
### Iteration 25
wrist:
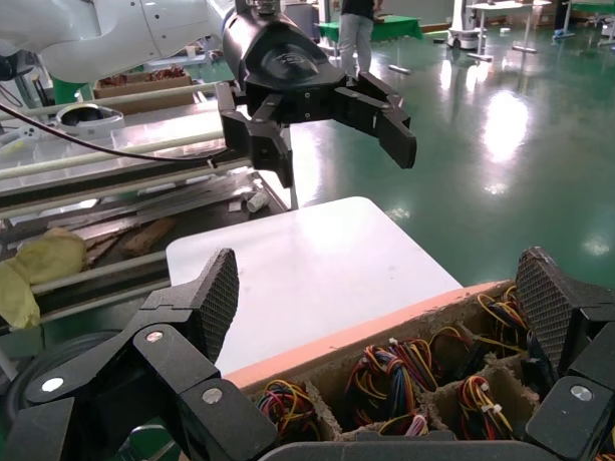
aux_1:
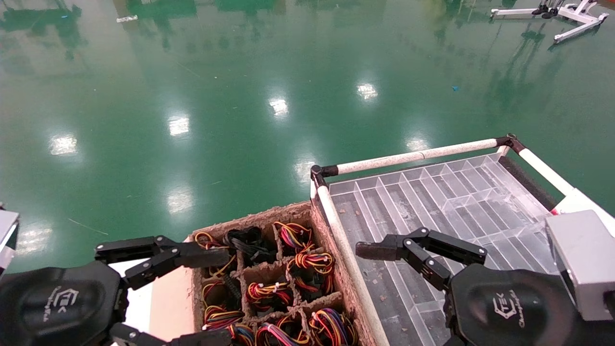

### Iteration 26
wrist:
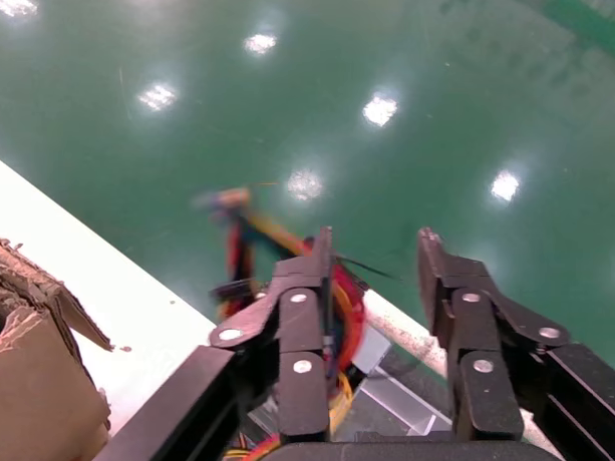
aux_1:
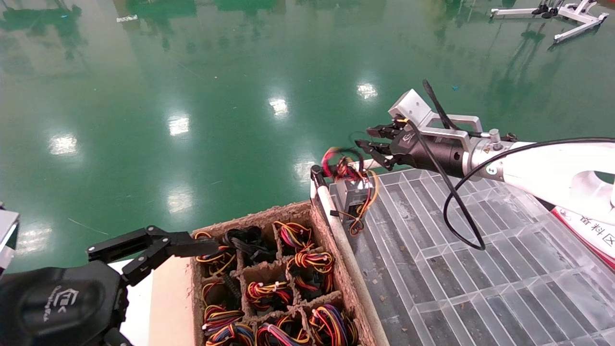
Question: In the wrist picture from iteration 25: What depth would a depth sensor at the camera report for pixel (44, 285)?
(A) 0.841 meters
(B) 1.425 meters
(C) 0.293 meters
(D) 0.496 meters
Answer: B

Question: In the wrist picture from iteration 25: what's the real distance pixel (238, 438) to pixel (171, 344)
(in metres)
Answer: 0.034 meters

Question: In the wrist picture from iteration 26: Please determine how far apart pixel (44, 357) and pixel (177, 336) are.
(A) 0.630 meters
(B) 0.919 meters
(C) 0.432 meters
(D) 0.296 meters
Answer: D

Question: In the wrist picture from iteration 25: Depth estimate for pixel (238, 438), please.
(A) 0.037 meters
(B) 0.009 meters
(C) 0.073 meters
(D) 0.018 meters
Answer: C

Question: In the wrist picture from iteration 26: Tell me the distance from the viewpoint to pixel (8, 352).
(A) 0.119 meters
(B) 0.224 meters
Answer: B

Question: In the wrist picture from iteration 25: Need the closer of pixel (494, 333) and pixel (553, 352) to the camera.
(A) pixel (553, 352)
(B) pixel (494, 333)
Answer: A

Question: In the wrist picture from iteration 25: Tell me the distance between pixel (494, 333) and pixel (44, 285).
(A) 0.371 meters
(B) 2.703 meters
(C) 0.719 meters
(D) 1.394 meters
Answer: D

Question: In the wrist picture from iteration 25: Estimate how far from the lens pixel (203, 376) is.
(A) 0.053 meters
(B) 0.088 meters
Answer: B

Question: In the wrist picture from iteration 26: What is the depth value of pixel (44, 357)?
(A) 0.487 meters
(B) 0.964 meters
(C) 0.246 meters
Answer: C

